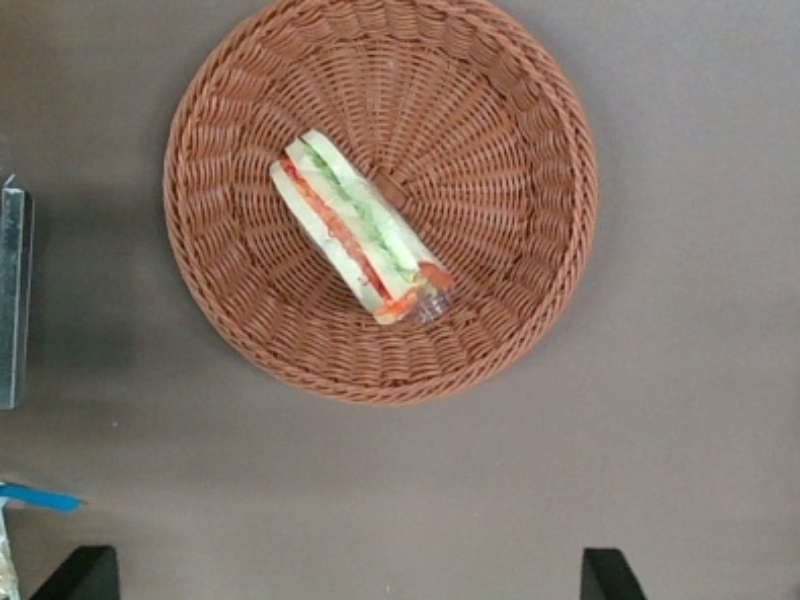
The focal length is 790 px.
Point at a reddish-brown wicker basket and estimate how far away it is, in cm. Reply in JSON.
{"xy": [434, 90], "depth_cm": 54.7}
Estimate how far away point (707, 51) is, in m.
0.55
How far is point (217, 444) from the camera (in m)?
0.65
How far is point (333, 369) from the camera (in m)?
0.58
